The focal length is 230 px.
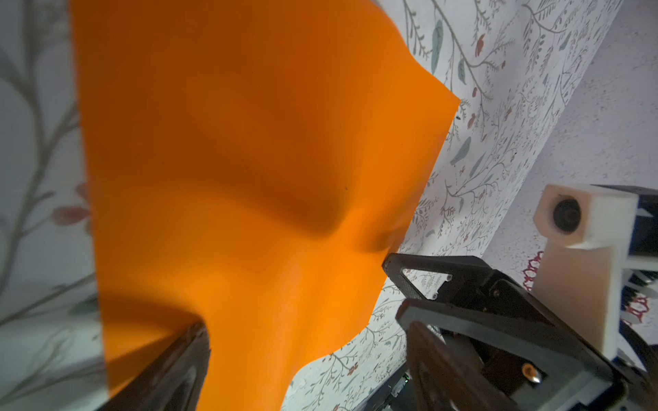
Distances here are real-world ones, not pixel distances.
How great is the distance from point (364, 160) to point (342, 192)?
0.019 meters

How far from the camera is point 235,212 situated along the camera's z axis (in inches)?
3.30

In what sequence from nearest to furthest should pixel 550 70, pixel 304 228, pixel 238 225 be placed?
pixel 238 225 → pixel 304 228 → pixel 550 70

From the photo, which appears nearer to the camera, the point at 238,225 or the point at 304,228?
the point at 238,225

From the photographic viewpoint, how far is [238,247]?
9.0 cm

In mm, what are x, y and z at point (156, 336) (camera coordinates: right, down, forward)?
(-55, 45, 83)

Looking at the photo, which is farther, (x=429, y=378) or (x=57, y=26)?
(x=429, y=378)

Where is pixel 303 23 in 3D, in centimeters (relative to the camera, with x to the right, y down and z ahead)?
(-0.2, -5.3, 7.3)

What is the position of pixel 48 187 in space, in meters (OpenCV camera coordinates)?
(-0.059, -0.003, 0.051)

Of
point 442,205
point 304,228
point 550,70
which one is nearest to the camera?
point 304,228

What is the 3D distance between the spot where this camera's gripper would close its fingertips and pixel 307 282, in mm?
35

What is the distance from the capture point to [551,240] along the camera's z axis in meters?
0.140

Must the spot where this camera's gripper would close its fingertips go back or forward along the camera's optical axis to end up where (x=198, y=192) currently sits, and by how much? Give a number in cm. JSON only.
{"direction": "back", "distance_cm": 2.1}

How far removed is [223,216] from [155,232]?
2.0 cm

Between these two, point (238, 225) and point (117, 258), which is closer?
point (117, 258)

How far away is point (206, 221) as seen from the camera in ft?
0.257

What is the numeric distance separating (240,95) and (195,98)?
0.042 feet

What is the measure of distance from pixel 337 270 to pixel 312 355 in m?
0.073

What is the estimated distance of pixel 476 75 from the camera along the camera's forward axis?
6.33 inches

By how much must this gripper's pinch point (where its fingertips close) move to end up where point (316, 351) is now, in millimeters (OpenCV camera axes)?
(6, 53, 77)

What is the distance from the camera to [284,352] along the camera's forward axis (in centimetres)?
14.2

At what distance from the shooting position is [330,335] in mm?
177

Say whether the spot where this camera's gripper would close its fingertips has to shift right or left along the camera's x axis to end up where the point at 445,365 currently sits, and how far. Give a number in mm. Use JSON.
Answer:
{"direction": "right", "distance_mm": 41}

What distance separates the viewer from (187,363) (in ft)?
0.256

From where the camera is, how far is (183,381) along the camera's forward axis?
0.249 feet

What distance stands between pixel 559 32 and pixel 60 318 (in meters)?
0.423

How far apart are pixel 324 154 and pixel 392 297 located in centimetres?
19.9
